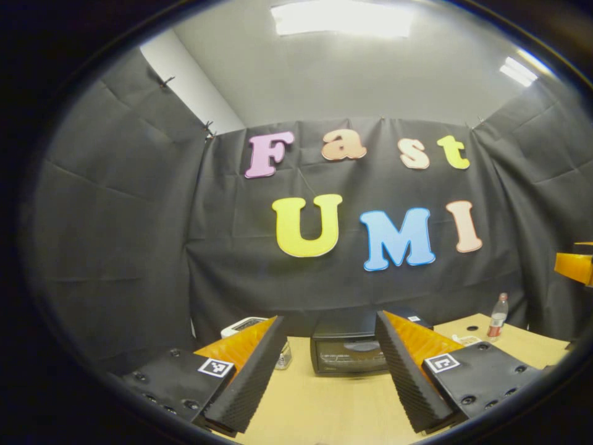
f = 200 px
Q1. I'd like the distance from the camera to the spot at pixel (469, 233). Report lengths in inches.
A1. That's 30.1 inches.

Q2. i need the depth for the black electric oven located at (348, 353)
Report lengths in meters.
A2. 0.439 meters, roughly.

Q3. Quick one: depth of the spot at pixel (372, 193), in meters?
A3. Roughly 0.969 meters.

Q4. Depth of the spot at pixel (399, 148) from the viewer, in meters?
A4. Around 1.020 meters.

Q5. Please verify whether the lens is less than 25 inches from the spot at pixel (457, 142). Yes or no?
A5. no

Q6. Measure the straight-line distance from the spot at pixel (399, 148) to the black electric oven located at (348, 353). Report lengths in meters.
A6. Roughly 1.220 meters in a straight line.

